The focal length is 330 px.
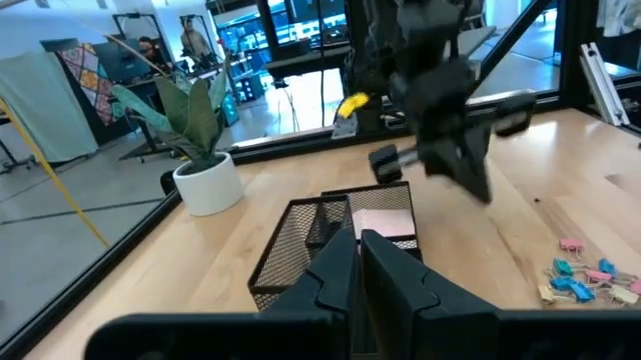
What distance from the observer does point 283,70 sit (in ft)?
4.178

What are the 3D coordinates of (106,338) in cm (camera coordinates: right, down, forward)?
(-2.4, 1.7, 3.6)

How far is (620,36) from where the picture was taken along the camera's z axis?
289.5cm

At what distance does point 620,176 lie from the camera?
0.363 metres

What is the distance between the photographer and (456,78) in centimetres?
31.7

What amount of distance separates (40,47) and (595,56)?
18.981 ft

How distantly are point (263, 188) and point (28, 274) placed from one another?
106.06 inches

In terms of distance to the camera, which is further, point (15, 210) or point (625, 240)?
point (15, 210)

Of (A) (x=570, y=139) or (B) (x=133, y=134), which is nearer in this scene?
(A) (x=570, y=139)

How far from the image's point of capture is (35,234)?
9.500ft

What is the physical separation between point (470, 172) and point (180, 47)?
5.153m

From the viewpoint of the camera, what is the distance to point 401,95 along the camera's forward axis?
35.2 centimetres

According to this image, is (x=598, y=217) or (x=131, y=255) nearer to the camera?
(x=598, y=217)

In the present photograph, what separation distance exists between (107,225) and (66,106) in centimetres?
292.3

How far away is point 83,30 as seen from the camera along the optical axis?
14.344ft

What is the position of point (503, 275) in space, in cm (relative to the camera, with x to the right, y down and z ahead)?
(15.6, 8.0, 27.9)

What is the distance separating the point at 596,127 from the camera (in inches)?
18.89
